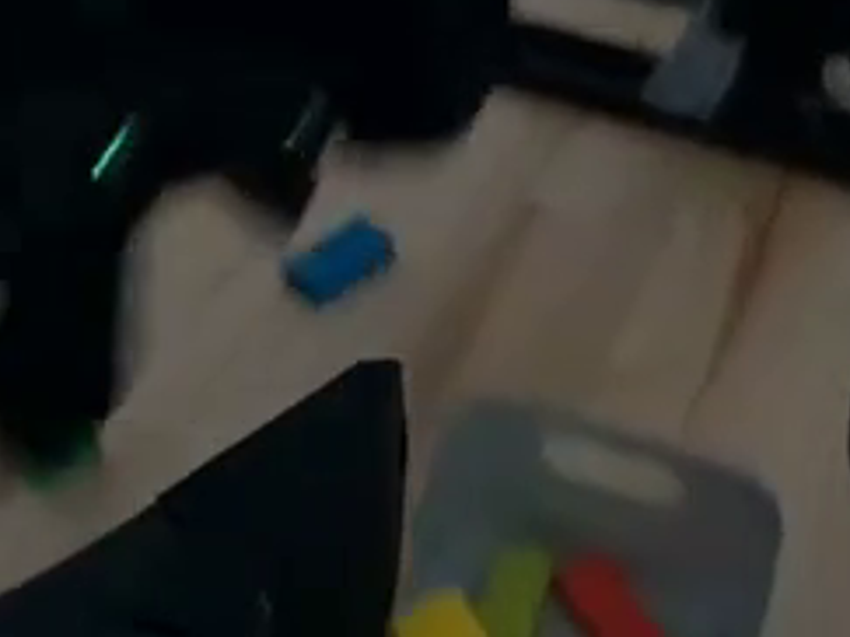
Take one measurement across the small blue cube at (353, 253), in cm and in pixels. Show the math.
True size: about 6.2 cm
Endpoints: (295, 290), (387, 232)
Apparent size = sqrt((387 - 295)^2 + (290 - 232)^2) = 109 px
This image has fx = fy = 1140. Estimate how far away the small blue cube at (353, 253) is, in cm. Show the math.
Depth = focal length * true size / apparent size = 1140 * 6.2 / 109 = 64.8 cm
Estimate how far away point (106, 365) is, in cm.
22.0
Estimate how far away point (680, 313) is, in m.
0.629
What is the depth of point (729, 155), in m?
0.765
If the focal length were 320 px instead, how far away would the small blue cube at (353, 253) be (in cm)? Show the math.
Depth = focal length * true size / apparent size = 320 * 6.2 / 109 = 18.2 cm
